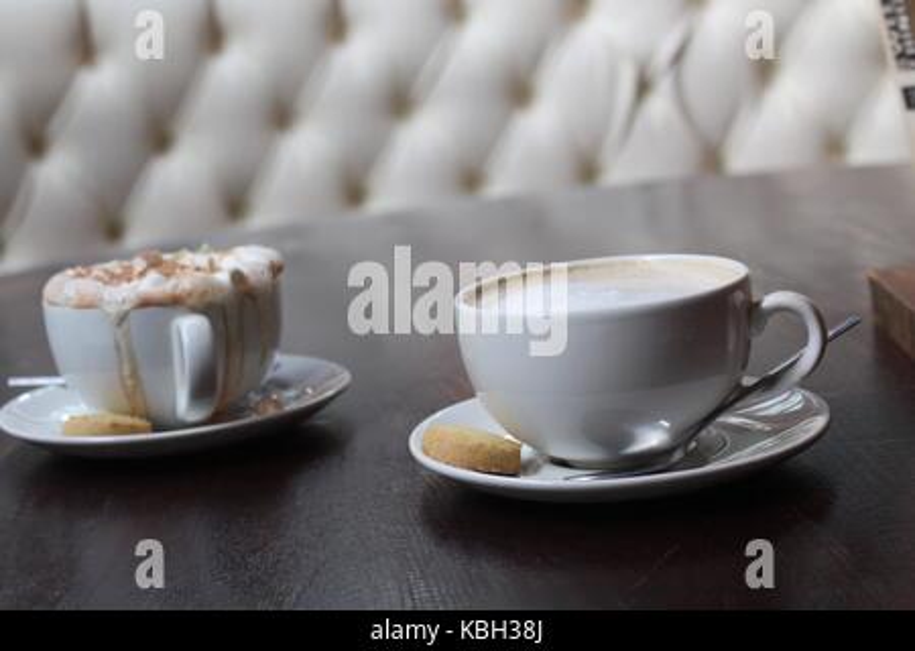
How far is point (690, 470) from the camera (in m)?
0.440
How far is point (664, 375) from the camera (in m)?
0.428
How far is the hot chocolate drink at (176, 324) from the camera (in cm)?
52.9
